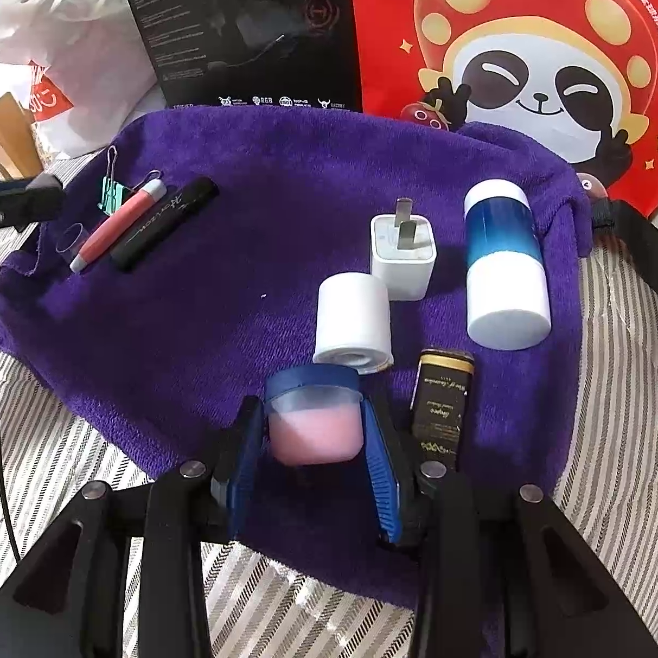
In this photo, which way must the blue lid travel vertically to reach the blue-white bottle: up or down?
up
If the robot picked up the white charger, which horizontal direction would it need to carry it to reach the blue-white bottle?
right
State whether the white cylinder lies to the right or left of the blue-white bottle as seen in the image.
left
To reach the black-gold tube, which way would the blue lid need to slide across the image, right or left?
right
Do you think the white cylinder is narrow enough for the gripper fingers if they open to 5 centimeters?
Yes
